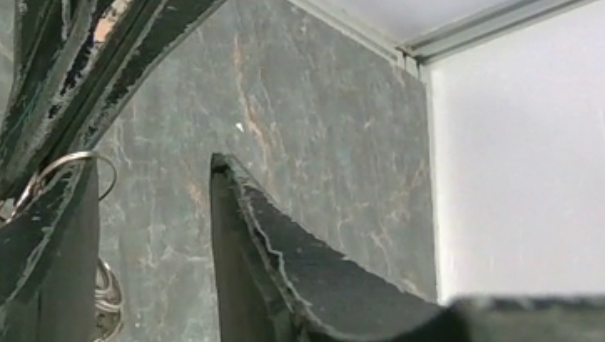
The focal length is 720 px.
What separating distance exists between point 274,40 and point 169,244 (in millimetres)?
281

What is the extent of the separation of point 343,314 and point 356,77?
82.5 cm

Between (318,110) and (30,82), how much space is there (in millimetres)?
674

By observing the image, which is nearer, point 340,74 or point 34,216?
point 34,216

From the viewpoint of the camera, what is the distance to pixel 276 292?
3.27 inches

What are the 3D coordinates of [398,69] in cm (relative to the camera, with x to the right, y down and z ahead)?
(11.9, -13.3, 96.1)

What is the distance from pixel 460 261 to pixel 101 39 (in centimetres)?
83.3

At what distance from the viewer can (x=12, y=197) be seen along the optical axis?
14.5 centimetres

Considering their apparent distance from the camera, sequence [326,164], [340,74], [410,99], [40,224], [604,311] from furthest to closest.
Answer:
[410,99], [340,74], [326,164], [40,224], [604,311]

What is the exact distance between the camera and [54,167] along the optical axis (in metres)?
0.142

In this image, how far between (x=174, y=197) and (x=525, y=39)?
0.537 meters

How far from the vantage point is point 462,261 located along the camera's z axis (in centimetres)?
92.9

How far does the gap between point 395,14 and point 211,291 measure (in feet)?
1.655

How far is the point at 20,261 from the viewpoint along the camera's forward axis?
0.285 ft

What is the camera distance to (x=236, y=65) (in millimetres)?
739

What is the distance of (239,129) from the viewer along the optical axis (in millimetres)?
720

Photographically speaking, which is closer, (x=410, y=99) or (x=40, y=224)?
(x=40, y=224)

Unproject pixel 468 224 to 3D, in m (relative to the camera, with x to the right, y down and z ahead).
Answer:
(0.193, 0.061, 0.938)

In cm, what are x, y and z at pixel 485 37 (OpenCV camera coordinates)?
(23.3, -17.7, 99.2)

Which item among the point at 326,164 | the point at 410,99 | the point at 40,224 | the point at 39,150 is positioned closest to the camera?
the point at 40,224

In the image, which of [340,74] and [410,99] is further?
[410,99]

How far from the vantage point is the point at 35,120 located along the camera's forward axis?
13.9 centimetres

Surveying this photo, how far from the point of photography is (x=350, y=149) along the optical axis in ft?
2.769
